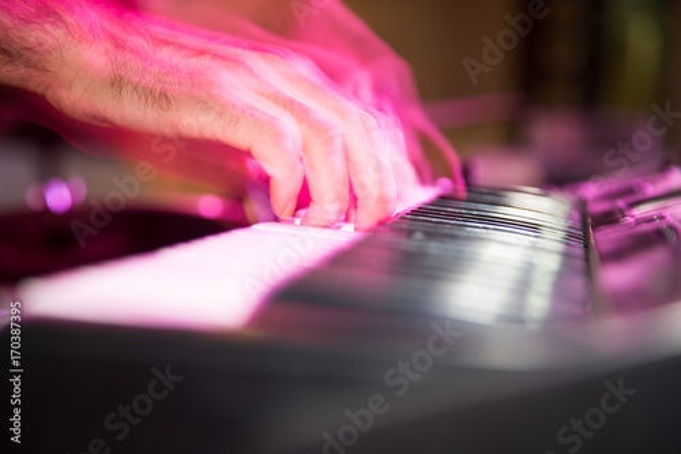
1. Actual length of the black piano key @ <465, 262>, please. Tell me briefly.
Maybe 90 mm.
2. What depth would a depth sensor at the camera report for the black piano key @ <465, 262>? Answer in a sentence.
It's roughly 296 mm from the lens.
